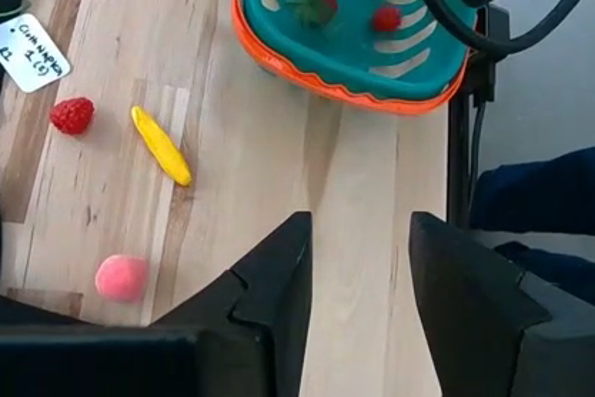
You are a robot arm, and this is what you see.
In this photo, which way should my eyes move to go from the white tag at pixel (30, 57) to the pink ball, left or right?

right

Which edge should a side-to-side scan start from, left or right, if the pink ball is meant to come after the white tag at pixel (30, 57)?

left

In photo terms, if a rope tied to the red strawberry at pixel (72, 113) is pulled rightwards, does the red strawberry at pixel (72, 113) move away from the centre or toward the centre?

toward the centre

